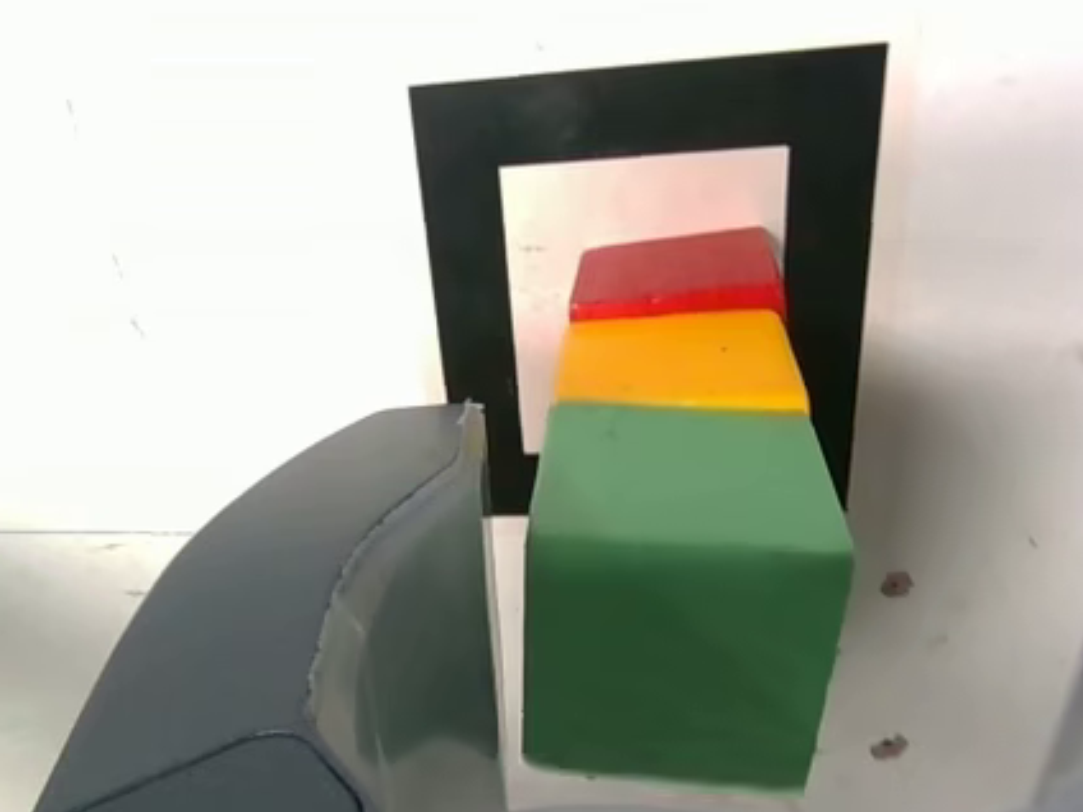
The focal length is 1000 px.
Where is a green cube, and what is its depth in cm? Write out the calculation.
Position in the image: (690, 547)
Edges: (527, 588), (844, 604)
Apparent span = sqrt((844 - 527)**2 + (604 - 588)**2) = 317 px
Real span ~ 3.8 cm
Depth = focal length * real span / apparent span = 1000 * 3.8 / 317 = 12.0 cm
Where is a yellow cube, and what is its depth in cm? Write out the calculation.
Position in the image: (696, 361)
Edges: (560, 361), (795, 361)
Apparent span = 795 - 560 = 235 px
Real span ~ 3.9 cm
Depth = focal length * real span / apparent span = 1000 * 3.9 / 235 = 16.6 cm
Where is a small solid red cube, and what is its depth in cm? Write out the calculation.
Position in the image: (713, 271)
Edges: (577, 275), (777, 273)
Apparent span = sqrt((777 - 577)**2 + (275 - 273)**2) = 200 px
Real span ~ 4.1 cm
Depth = focal length * real span / apparent span = 1000 * 4.1 / 200 = 20.5 cm
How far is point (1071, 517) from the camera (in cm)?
23.8
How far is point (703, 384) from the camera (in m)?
0.16
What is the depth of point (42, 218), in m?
0.24
